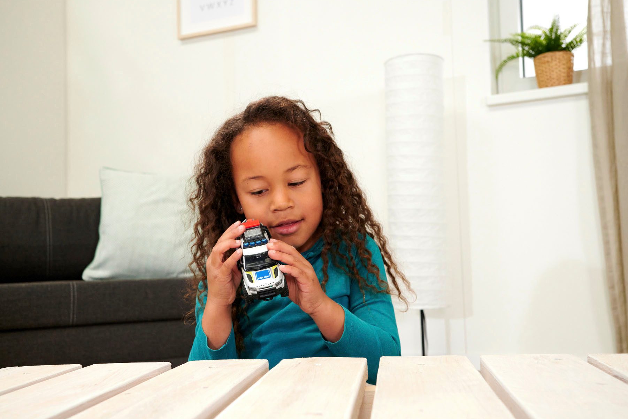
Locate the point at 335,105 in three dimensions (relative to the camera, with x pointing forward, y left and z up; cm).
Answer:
(239, -10, 48)

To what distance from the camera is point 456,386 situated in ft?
1.61

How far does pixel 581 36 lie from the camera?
200 cm

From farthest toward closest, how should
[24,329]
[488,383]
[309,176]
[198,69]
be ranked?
[198,69], [24,329], [309,176], [488,383]

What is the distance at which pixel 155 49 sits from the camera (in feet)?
8.96

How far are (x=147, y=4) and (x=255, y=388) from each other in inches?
106

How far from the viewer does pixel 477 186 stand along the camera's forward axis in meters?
2.11

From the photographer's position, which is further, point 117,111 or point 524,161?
point 117,111

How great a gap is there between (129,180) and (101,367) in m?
1.65

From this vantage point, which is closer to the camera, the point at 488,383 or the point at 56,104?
the point at 488,383

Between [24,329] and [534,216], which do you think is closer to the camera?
[24,329]

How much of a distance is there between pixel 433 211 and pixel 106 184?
1356mm

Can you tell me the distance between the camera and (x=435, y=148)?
191 centimetres

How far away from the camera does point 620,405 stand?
1.36 ft

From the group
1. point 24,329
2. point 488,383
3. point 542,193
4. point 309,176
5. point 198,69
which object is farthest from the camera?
point 198,69

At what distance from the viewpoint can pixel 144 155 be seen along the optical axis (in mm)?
2758

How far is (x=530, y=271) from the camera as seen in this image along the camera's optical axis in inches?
80.2

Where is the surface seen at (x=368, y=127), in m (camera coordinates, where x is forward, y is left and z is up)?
(2.33, -0.24, 0.36)

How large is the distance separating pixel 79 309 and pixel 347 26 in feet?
5.35

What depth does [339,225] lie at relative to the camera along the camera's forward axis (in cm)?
105

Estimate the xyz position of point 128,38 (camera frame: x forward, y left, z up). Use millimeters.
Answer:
(2781, 1000, 919)

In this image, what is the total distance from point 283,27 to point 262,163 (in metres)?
1.74

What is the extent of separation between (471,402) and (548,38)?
1908 mm
